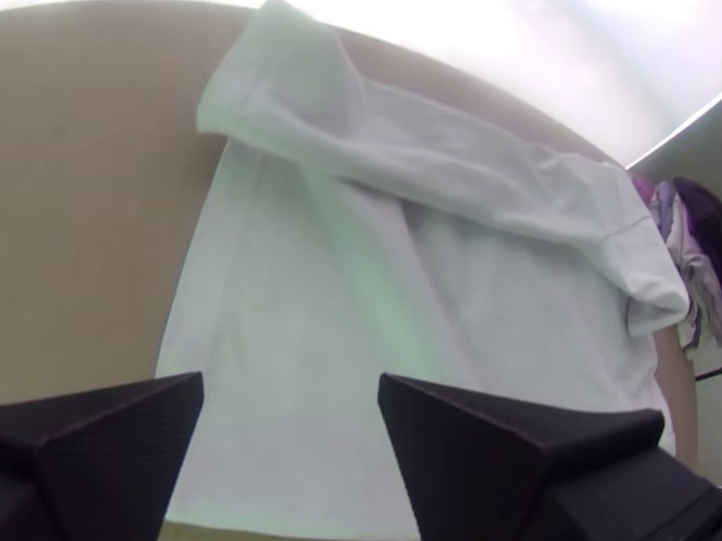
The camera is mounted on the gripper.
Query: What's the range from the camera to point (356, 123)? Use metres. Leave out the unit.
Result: 0.284
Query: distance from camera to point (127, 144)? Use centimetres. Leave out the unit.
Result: 19.6
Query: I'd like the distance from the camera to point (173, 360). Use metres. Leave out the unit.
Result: 0.167
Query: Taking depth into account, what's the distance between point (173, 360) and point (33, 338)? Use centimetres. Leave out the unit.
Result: 7.8
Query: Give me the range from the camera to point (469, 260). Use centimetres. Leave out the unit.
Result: 28.6
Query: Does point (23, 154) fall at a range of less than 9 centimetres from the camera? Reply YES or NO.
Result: NO.
